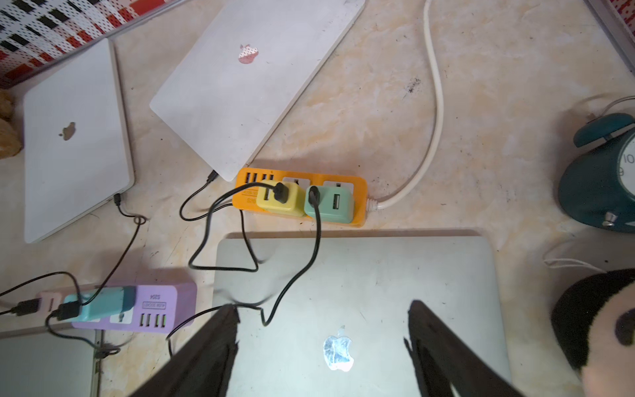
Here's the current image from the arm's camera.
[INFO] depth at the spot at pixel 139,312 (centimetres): 26.7
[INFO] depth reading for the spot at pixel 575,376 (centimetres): 18.9
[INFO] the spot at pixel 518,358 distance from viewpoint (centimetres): 20.0
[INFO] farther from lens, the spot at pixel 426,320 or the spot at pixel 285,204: spot at pixel 285,204
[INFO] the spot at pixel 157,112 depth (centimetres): 35.9
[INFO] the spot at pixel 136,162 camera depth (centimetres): 36.1
